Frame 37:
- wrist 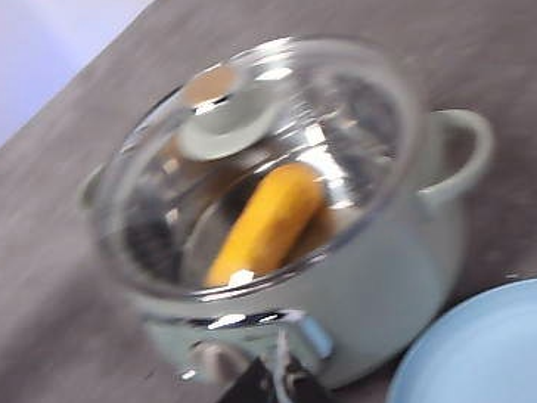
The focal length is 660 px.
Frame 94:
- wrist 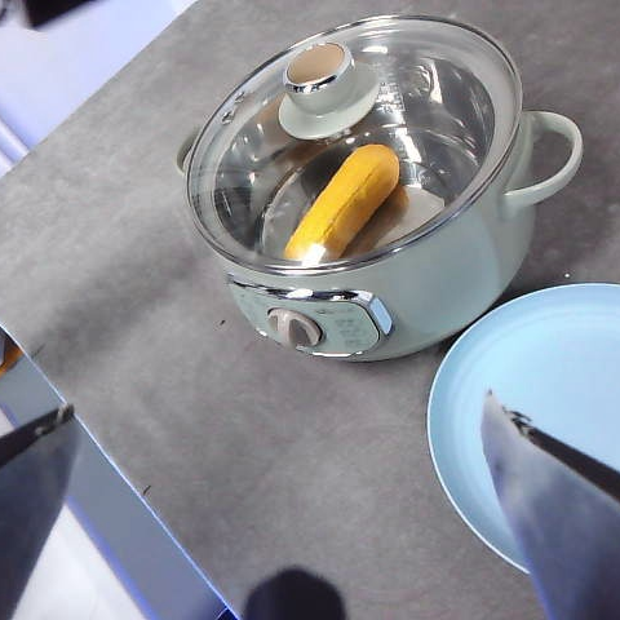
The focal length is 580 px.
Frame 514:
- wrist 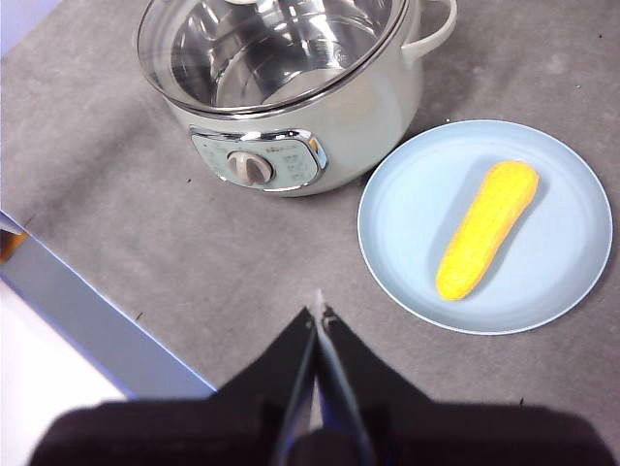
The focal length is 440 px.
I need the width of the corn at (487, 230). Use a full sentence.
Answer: A grasp on the corn at (487, 230) requires a jaw opening of about 1.4 inches.
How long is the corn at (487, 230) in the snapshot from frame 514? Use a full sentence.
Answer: The physical length of the corn at (487, 230) in the snapshot from frame 514 comes to roughly 5.2 inches.
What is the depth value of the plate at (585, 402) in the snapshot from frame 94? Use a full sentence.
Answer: Looking through the camera, the plate at (585, 402) in the snapshot from frame 94 is about 15.0 inches away.
